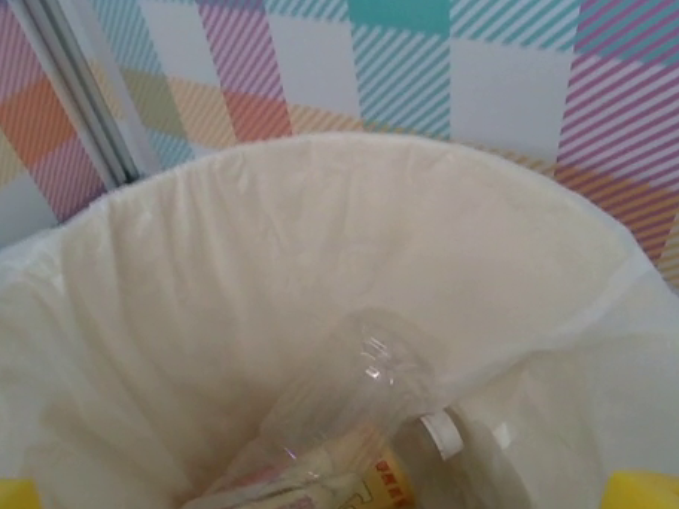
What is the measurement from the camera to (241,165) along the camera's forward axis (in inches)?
11.42

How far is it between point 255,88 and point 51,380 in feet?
1.34

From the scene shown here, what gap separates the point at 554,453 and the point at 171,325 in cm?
20.6

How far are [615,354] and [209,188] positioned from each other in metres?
0.19

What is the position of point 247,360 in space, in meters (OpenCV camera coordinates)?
(-0.059, 0.068, 0.370)

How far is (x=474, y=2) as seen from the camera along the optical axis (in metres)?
0.41

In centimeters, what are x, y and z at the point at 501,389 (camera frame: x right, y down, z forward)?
(8.3, 7.0, 30.3)

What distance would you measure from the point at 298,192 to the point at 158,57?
0.43 m

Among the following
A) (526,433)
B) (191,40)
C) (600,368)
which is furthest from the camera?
(191,40)

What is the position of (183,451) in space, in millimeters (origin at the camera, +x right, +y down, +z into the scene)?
(-99, 125, 360)

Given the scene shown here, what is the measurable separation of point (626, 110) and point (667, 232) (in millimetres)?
102

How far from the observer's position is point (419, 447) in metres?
0.37

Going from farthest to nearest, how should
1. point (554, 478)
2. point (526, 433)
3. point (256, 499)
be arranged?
point (256, 499) > point (526, 433) > point (554, 478)

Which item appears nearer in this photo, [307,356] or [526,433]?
[526,433]

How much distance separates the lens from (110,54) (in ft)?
2.28

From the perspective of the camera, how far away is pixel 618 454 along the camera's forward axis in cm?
17.3

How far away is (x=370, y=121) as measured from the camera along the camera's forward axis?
1.752ft

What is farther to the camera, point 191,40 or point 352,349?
point 191,40

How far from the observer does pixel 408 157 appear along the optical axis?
0.905 ft

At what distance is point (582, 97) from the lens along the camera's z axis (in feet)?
1.35

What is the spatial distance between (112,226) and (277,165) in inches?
3.34

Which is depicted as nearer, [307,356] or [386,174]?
[386,174]

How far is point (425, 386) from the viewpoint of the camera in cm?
36.1
